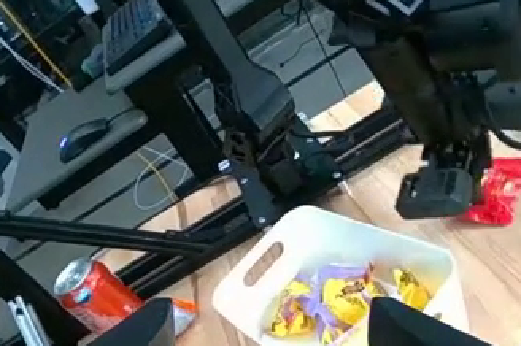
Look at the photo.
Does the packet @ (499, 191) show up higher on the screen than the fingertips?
yes
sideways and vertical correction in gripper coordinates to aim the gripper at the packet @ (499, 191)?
24.2cm right / 8.0cm down
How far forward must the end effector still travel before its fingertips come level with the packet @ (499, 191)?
37.0cm
